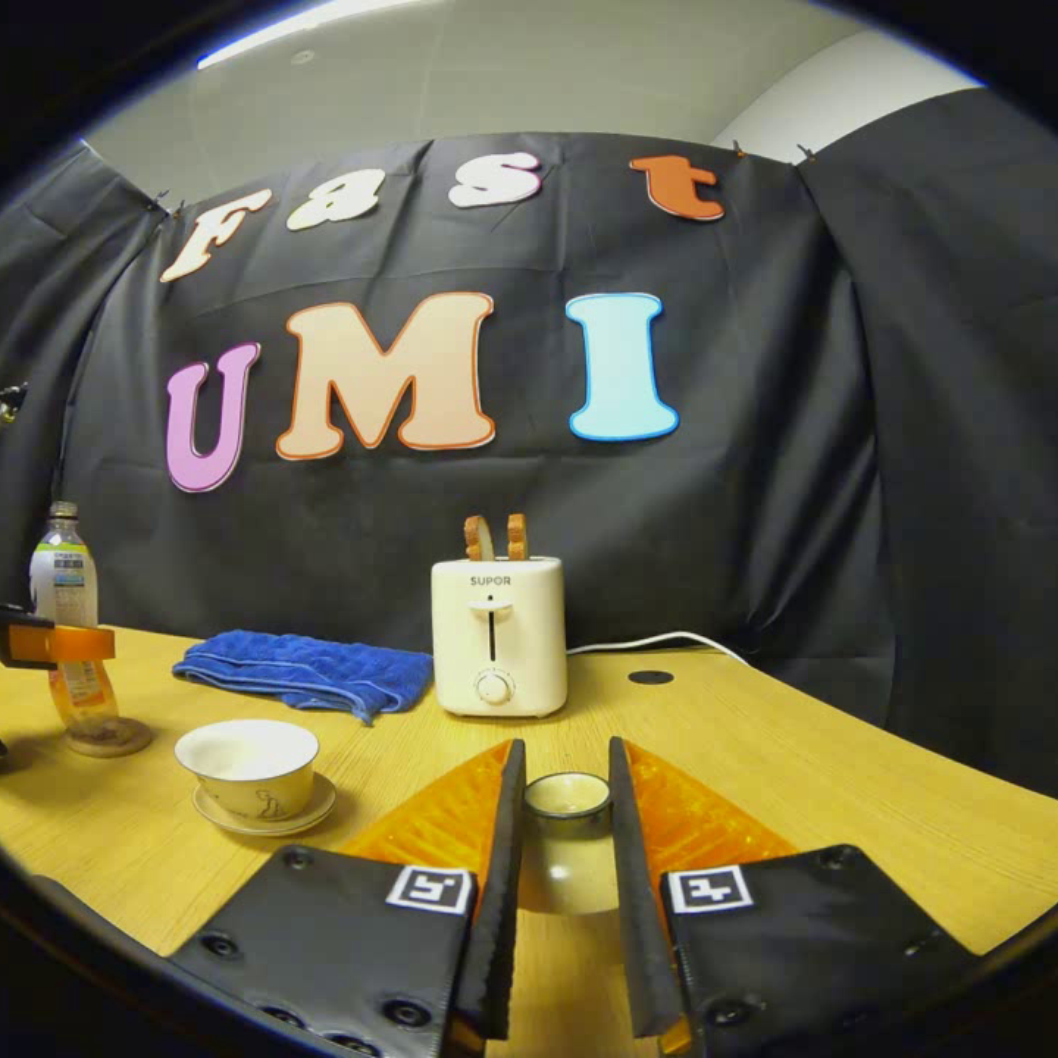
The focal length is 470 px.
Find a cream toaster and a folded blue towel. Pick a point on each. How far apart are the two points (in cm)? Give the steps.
Cream toaster: pixel (500, 635), depth ≈ 42.6 cm
Folded blue towel: pixel (301, 669), depth ≈ 46.2 cm
Gap in the image plane ≈ 25.3 cm
Depth gap = 46.2 - 42.6 = 3.6 cm
Distance = sqrt(gap in the image plane^2 + depth gap^2) = sqrt(25.3^2 + 3.6^2) = 25.6 cm
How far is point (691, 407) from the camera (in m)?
0.719
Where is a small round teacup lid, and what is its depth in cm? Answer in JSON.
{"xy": [567, 823], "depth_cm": 10.3}
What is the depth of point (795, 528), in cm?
67.5
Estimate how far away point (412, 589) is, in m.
0.746
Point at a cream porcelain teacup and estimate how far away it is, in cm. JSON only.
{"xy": [250, 764], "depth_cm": 20.7}
